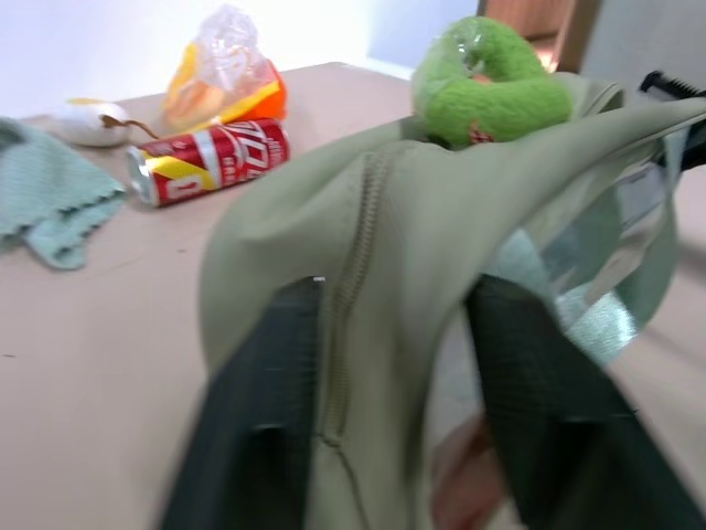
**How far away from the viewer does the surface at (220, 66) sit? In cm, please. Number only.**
39.0

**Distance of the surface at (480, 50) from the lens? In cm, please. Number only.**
16.8

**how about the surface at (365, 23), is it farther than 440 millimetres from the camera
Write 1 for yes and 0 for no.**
1

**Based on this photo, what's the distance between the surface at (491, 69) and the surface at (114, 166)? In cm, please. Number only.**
40.5

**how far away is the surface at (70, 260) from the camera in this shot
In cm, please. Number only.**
31.5

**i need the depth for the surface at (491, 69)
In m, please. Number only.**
0.167

